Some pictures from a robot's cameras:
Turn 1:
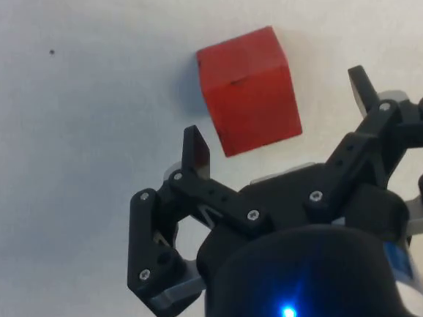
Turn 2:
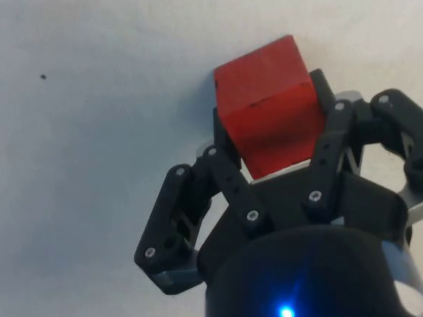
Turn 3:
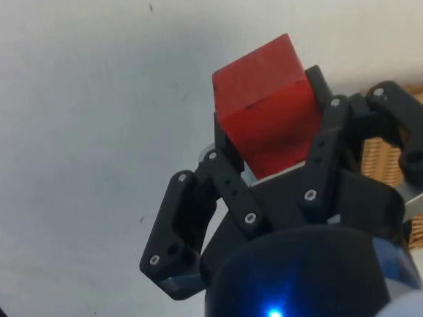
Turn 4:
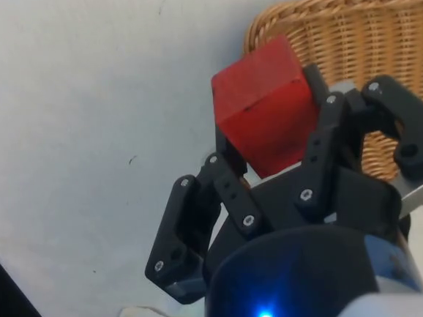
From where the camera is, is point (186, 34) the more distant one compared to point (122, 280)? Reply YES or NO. NO
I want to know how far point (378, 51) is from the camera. 15.0 in
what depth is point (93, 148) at 18.8 in
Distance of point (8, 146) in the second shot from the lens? 11.1 in
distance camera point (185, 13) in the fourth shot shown 15.0 in
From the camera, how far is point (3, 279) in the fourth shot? 24.8 in
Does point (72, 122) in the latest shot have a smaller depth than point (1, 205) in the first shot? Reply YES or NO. NO
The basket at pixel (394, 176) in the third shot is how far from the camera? 18.0 in
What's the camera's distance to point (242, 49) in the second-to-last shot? 14.9 in
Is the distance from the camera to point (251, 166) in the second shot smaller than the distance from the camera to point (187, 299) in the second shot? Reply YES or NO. YES
